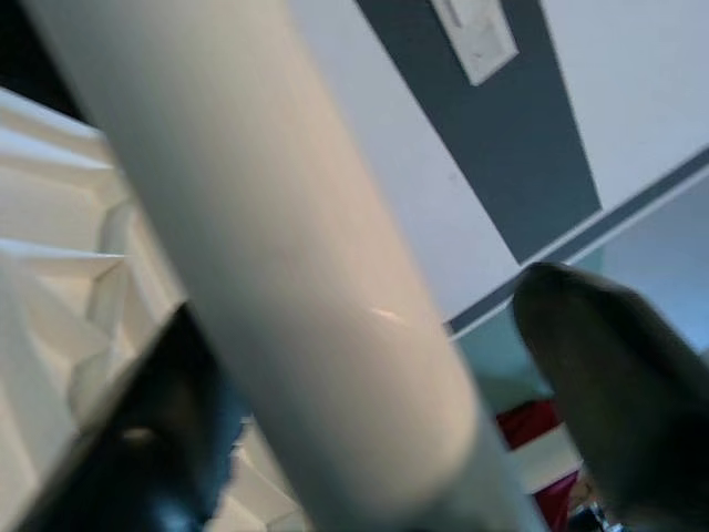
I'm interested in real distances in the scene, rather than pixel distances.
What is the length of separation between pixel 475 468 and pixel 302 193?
0.045 metres

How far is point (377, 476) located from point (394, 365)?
1.5 centimetres

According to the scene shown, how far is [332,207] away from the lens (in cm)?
6.1

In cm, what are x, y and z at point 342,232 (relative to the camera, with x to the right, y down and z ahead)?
(-0.2, -0.4, 6.1)

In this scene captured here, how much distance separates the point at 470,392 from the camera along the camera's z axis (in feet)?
0.225

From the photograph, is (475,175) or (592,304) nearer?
(592,304)

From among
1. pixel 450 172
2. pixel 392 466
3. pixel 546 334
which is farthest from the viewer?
pixel 450 172

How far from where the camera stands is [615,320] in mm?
72

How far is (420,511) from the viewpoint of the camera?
6.1 cm

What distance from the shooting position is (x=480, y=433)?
6.6 cm

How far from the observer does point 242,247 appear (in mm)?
60

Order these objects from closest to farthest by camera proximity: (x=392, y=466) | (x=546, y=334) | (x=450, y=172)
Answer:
(x=392, y=466) < (x=546, y=334) < (x=450, y=172)

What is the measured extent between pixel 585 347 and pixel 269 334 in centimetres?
5.1

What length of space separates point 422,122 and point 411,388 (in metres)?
0.674

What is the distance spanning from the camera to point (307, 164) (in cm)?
6.1

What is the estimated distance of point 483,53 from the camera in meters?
0.648

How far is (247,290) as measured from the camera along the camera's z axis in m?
0.060

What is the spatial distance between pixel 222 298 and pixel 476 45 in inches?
26.84

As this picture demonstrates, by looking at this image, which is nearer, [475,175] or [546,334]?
[546,334]

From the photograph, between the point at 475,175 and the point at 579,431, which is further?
the point at 475,175

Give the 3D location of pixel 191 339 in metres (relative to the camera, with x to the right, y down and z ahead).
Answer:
(-0.024, 0.011, 0.066)

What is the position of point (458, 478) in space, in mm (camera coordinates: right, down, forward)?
(14, 29, 62)
